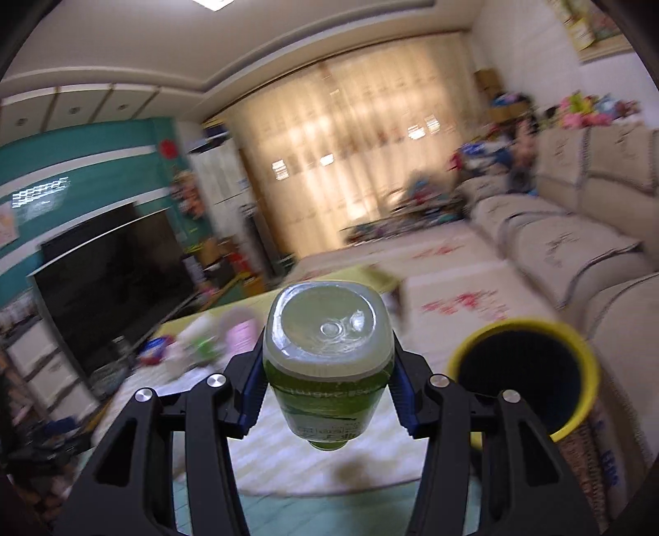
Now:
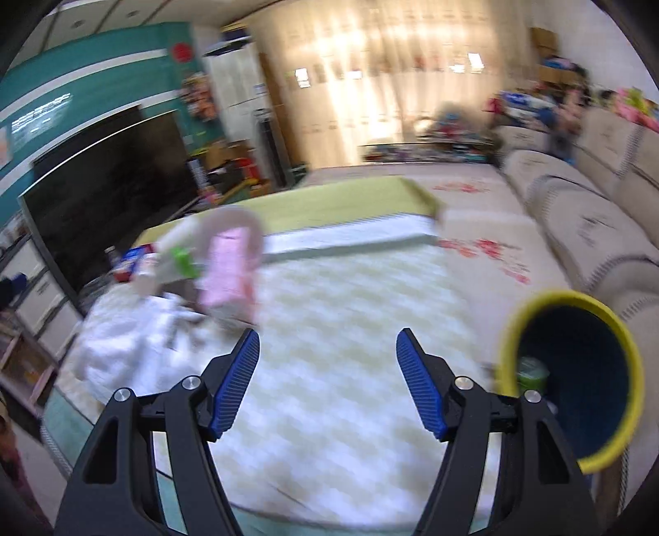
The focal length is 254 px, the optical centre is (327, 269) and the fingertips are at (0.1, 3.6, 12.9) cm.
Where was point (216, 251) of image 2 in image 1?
[231, 338]
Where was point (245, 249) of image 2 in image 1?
[253, 334]
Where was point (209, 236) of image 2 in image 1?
[224, 328]
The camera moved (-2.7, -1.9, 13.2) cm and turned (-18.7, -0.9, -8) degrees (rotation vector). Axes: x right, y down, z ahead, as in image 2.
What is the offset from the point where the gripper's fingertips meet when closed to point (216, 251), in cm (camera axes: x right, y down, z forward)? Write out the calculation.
Same point in image 1: (231, 338)
Lens distortion: too large to triangulate
Estimated depth ≈ 27.5 cm
Right of the camera ≈ -13.0 cm
Down from the camera ≈ -2.1 cm
From the fingertips = (right, down, depth) − fingertips = (-13.0, -2.1, 27.5) − (0.1, 3.6, 12.9) = (-13.1, -5.7, 14.6) cm
If I closed now, would that point be between the fingertips? no
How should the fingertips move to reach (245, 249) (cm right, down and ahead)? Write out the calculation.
Same point in image 1: (253, 334)
Lens distortion: too large to triangulate
Estimated depth ≈ 27.6 cm
Right of the camera ≈ -9.3 cm
Down from the camera ≈ -2.3 cm
From the fingertips = (right, down, depth) − fingertips = (-9.3, -2.3, 27.6) − (0.1, 3.6, 12.9) = (-9.4, -5.9, 14.7) cm
If I closed now, would that point be between the fingertips? no
